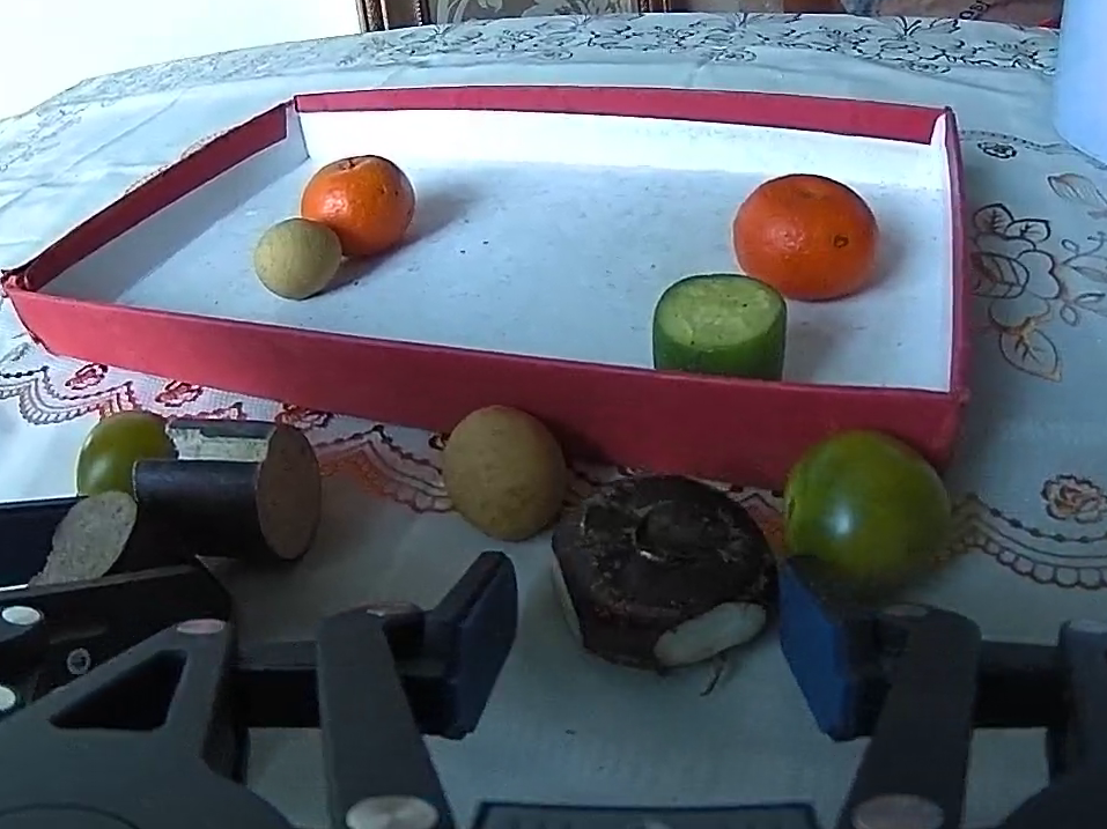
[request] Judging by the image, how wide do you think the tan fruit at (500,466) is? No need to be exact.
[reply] 3 cm wide.
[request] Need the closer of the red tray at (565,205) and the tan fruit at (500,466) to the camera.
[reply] the tan fruit
